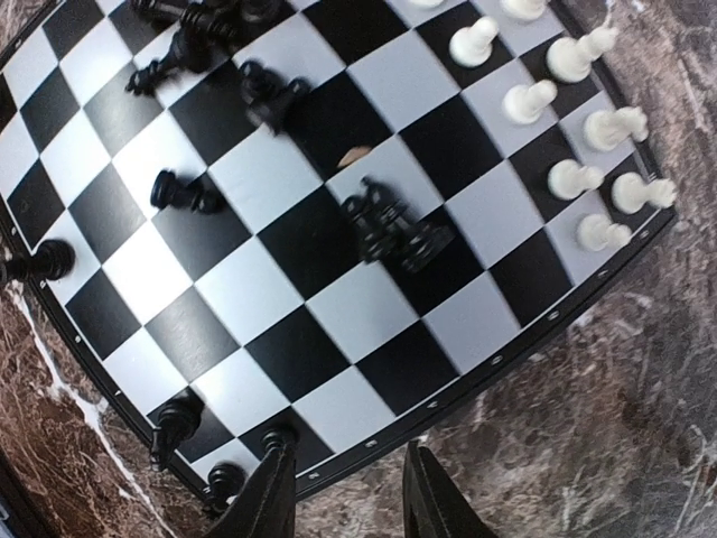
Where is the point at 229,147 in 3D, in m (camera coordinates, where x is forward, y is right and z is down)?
(0.134, -0.044, -0.046)

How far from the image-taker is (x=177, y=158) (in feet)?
0.44

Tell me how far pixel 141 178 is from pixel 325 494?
0.17 metres

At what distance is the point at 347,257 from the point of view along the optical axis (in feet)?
0.47

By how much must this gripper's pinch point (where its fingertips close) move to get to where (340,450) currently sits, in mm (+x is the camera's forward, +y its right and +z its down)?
(63, -4, 27)

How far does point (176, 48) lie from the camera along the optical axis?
4.37 inches

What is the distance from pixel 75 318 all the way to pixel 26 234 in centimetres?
4.8

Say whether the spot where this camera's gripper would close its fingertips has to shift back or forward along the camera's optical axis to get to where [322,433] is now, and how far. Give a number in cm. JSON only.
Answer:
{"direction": "forward", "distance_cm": 6.1}

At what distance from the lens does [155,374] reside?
0.15 metres

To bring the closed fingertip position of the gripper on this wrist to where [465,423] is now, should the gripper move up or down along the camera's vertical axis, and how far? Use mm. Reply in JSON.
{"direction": "down", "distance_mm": 24}

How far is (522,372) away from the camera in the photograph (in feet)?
0.56

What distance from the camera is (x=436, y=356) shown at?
0.15 m

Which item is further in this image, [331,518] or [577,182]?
[331,518]

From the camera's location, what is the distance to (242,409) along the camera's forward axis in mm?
151

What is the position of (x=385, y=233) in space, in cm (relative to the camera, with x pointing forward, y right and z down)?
(13.0, 1.3, -1.2)

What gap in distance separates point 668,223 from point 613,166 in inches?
1.86

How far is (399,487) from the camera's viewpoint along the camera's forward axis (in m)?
0.18

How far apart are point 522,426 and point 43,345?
26.3 cm

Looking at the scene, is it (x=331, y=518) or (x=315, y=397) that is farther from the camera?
(x=331, y=518)

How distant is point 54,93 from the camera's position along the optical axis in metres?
0.13

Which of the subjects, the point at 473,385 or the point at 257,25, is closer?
the point at 257,25

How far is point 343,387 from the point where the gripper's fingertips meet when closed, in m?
0.06

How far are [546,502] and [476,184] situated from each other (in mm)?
197

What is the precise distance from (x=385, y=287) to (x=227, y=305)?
6.1cm

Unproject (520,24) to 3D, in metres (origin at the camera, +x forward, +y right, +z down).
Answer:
(0.128, 0.073, -0.103)
